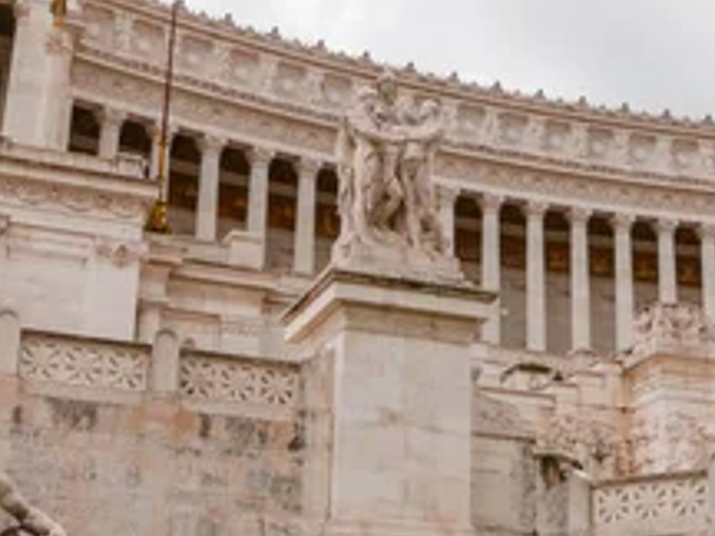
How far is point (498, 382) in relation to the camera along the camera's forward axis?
4253 centimetres

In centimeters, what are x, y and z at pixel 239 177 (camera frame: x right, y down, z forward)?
(-611, -478, 7598)

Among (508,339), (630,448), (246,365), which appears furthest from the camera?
(508,339)

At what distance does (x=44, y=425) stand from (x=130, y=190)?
81.5 feet

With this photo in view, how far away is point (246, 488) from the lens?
17.9 meters

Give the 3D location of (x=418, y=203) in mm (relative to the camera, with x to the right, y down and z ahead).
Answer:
(859, -894, 19817)

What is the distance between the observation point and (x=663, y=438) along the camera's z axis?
35.5 m

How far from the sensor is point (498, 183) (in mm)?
78946

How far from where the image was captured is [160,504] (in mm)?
17501

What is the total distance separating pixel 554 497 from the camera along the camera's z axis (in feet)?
62.3

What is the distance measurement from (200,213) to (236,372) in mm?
52347

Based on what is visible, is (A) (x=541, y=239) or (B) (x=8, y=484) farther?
(A) (x=541, y=239)

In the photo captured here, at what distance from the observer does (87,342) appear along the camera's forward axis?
59.0ft

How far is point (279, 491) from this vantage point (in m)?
18.0

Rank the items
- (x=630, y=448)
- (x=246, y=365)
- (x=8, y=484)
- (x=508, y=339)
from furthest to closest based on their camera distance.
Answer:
(x=508, y=339)
(x=630, y=448)
(x=246, y=365)
(x=8, y=484)

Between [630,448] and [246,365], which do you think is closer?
[246,365]

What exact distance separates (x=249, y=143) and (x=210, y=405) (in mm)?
55753

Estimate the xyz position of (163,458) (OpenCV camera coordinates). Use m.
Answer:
(-2.34, 2.33, 17.71)

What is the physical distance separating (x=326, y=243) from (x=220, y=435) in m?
61.0

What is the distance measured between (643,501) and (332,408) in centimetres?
430

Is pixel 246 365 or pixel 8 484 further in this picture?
pixel 246 365

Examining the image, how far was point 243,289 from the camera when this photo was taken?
1718 inches

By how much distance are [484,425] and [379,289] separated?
429 centimetres
